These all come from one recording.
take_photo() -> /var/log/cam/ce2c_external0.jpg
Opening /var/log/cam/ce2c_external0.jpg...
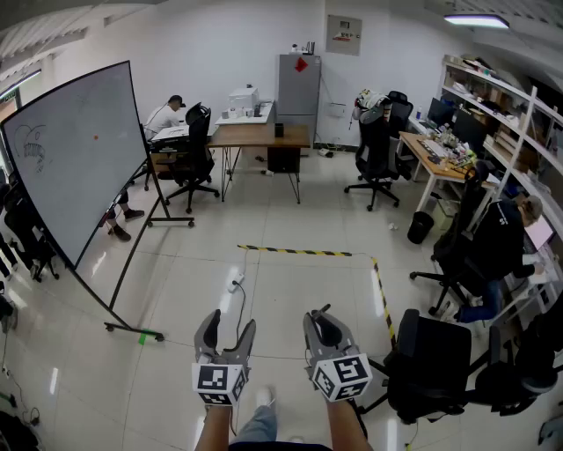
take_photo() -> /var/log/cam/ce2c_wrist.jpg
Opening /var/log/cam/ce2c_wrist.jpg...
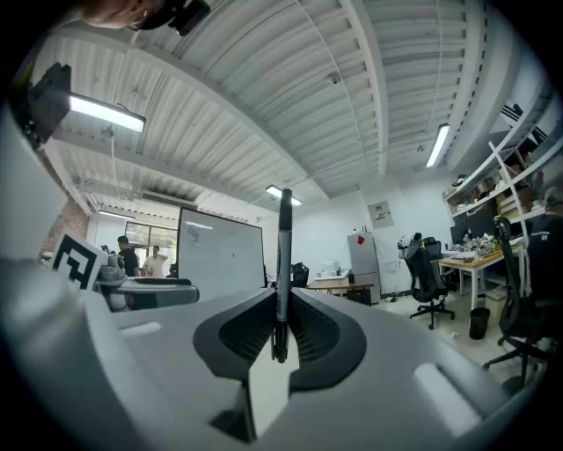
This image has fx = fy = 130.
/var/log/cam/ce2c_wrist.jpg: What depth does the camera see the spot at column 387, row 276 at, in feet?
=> 7.5 ft
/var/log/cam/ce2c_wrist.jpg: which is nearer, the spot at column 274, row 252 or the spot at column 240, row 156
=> the spot at column 240, row 156
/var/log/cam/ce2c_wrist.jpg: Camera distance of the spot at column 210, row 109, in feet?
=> 3.8 ft
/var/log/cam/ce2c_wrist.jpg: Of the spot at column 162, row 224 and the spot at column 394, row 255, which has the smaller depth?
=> the spot at column 394, row 255
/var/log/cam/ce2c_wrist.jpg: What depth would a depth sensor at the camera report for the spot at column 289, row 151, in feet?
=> 6.3 ft
